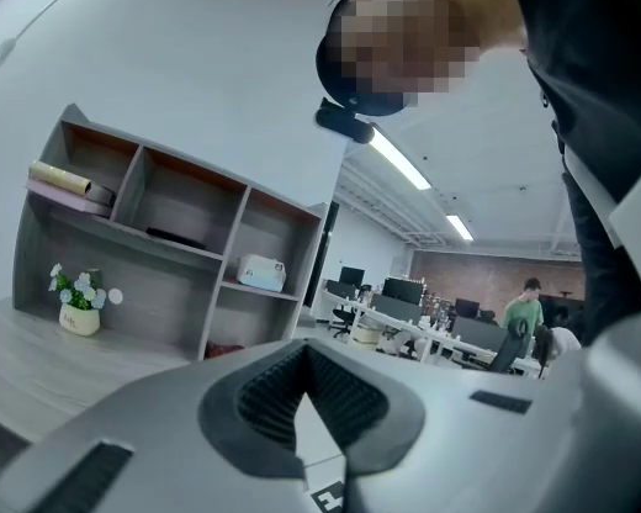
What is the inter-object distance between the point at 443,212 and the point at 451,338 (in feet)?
7.213

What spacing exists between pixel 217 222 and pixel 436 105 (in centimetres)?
210.3

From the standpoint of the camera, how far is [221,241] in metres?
0.520

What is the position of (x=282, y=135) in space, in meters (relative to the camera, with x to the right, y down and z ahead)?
(-0.130, -0.442, 0.590)

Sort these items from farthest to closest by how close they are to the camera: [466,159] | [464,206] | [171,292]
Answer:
[464,206] → [466,159] → [171,292]

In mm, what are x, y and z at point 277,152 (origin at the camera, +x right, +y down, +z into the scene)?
(-144, -367, 587)

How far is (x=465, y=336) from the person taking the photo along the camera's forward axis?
155.6 cm

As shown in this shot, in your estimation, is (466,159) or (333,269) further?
(333,269)

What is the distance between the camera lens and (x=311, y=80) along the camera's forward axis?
2.069 feet

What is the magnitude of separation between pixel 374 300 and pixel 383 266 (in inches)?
82.50

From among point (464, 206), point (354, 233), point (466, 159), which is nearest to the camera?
point (466, 159)

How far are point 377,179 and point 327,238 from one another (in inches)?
58.89

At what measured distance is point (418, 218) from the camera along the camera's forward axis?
12.620 ft

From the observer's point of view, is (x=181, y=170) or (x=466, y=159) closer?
(x=181, y=170)

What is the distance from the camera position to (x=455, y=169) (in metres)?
2.082

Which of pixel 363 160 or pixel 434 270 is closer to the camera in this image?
pixel 363 160

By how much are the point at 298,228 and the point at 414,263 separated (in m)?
5.139

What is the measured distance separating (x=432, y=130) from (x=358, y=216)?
98.31 inches

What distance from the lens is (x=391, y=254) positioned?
4.658 metres

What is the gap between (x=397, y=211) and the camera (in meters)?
3.613

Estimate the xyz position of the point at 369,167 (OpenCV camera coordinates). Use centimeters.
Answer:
(75.9, -135.7, 264.5)

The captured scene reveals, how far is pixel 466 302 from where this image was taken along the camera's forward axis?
3.531 metres

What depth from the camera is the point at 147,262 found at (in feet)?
1.317
